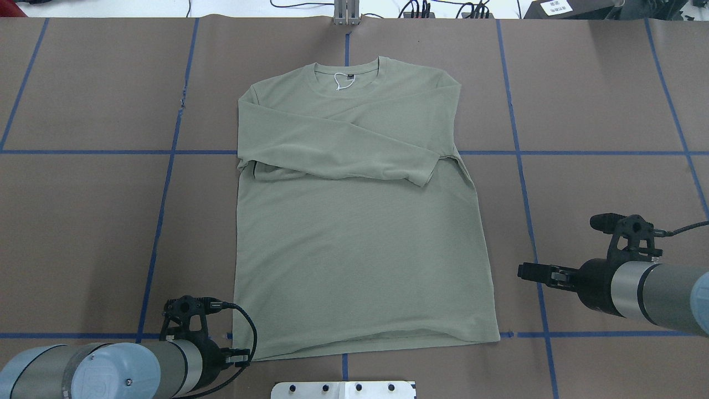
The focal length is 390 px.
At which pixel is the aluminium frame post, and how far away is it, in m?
(346, 11), 0.990 m
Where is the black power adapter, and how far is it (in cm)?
(538, 9), 111.4 cm
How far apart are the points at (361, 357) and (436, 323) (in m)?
0.157
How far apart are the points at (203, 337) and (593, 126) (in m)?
0.953
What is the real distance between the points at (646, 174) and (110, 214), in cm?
120.4
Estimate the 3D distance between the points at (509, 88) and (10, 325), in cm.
119.9
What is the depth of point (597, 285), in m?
0.515
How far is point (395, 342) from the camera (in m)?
0.750
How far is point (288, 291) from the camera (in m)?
0.786
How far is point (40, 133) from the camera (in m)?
0.901
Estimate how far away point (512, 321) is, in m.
0.769
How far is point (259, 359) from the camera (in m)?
0.739
